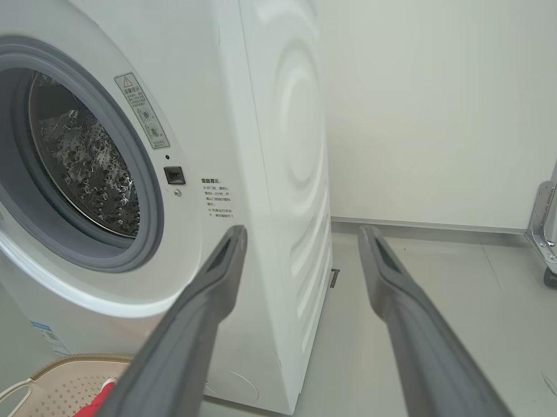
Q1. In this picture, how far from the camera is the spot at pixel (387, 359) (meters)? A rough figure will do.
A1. 0.57 m

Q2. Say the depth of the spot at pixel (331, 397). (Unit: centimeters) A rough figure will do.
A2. 52 cm

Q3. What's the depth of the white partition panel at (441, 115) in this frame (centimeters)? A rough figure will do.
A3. 73 cm

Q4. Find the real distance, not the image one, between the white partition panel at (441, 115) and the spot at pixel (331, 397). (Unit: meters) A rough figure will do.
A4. 0.71 m

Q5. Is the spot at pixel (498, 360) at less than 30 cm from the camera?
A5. no

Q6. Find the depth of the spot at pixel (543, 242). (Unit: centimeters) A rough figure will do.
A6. 75 cm

